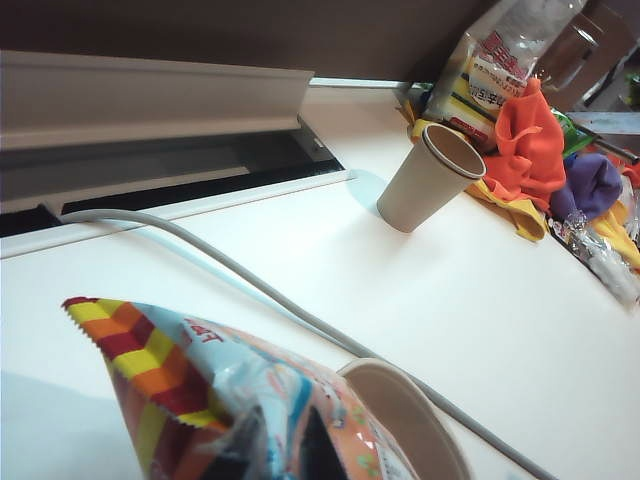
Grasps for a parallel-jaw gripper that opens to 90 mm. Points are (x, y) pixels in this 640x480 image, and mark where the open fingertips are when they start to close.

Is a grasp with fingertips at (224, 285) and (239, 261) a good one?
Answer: Yes

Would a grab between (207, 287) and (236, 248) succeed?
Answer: Yes

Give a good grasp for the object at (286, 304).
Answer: [[216, 292], [239, 250]]

